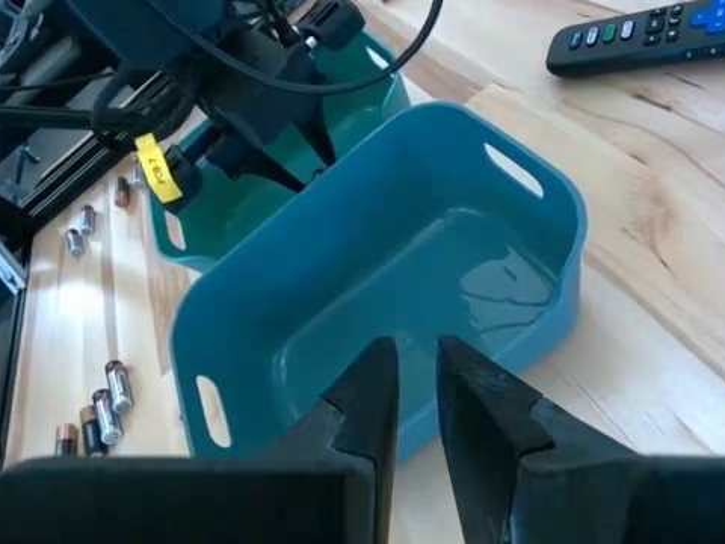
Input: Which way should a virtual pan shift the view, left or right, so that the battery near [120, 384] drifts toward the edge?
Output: right
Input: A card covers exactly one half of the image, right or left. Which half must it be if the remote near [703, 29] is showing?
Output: left
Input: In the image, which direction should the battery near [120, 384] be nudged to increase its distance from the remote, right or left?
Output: left
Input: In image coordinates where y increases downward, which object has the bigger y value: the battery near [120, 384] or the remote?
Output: the battery
